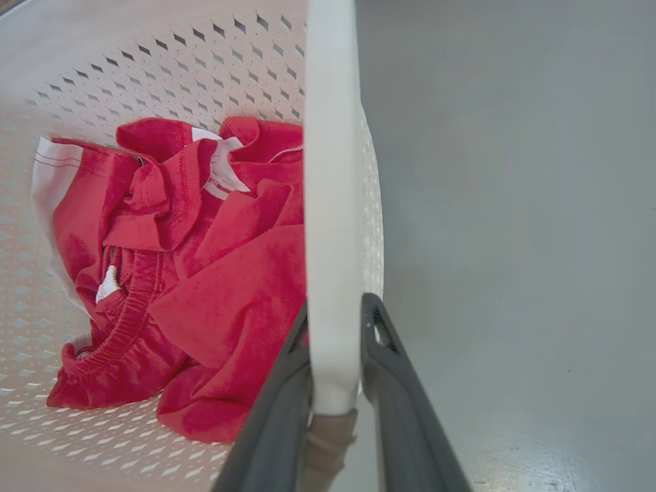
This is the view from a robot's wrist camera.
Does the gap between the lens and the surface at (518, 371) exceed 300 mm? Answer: No.
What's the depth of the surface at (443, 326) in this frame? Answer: Approx. 196 mm.
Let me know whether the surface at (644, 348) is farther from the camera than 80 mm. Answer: Yes.
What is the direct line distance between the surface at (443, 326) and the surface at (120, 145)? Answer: Approx. 238 mm.
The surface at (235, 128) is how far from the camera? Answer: Approx. 221 mm.
